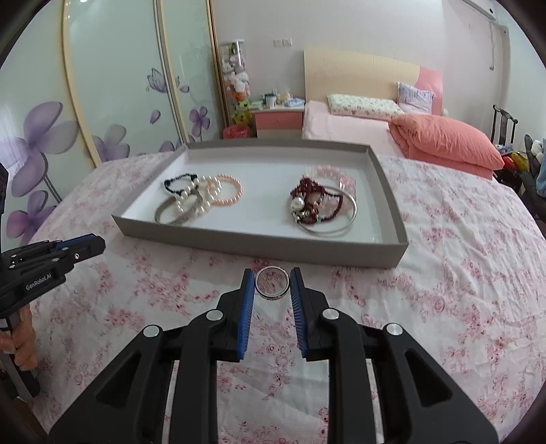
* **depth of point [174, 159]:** 33.0 cm.
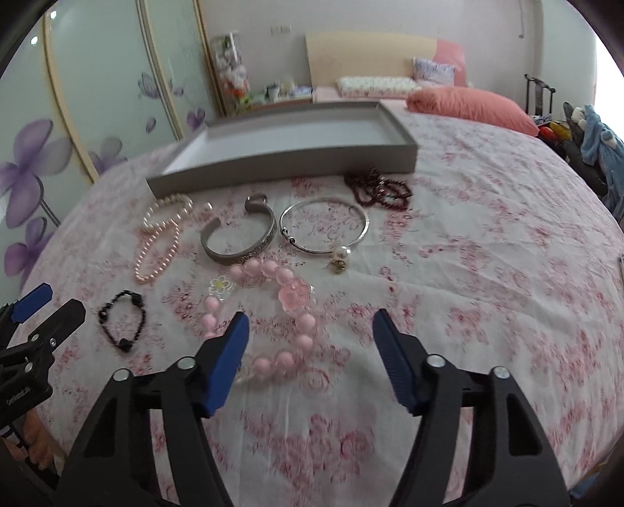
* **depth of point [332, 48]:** 148.9 cm.
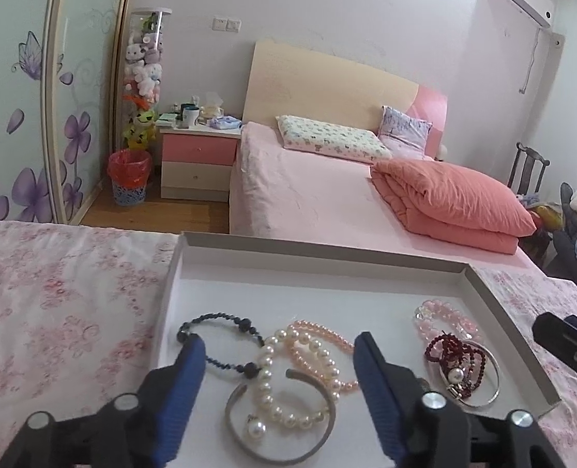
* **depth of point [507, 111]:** 227.6 cm.
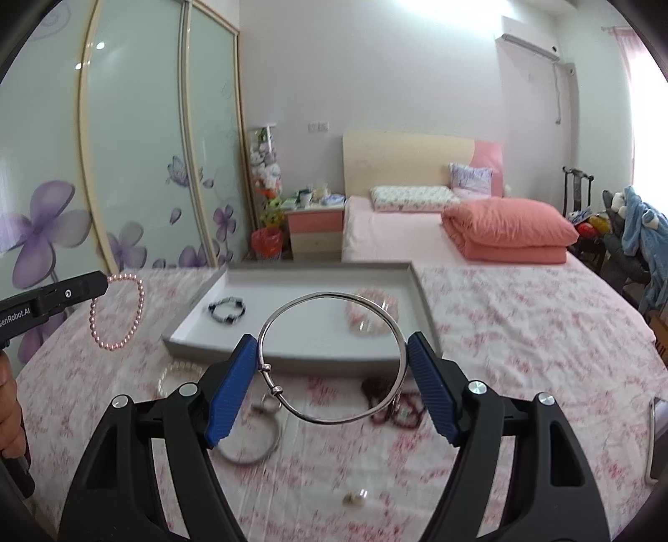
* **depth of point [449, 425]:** 6.3 cm.
